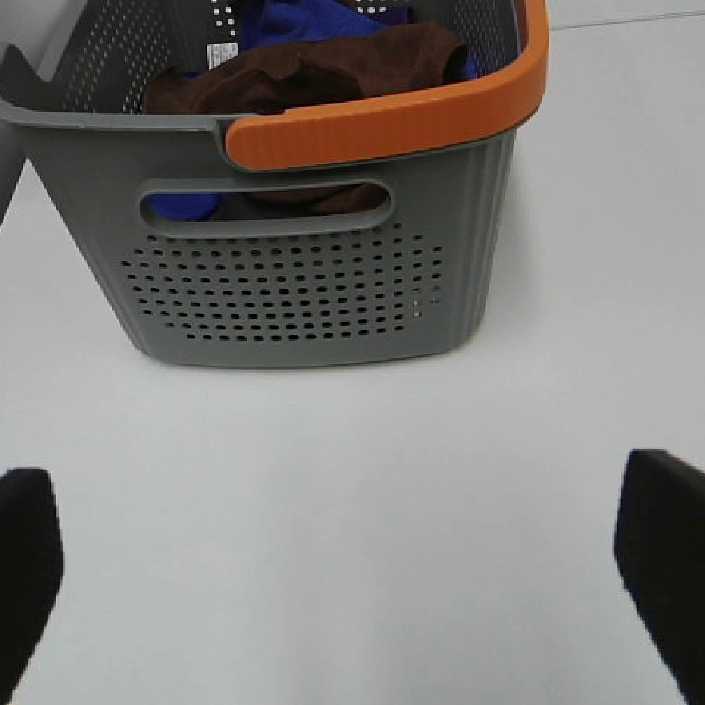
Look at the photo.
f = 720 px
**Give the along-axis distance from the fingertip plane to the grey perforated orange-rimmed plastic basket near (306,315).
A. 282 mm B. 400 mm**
A. 282 mm

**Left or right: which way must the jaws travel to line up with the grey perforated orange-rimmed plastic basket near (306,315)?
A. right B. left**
B. left

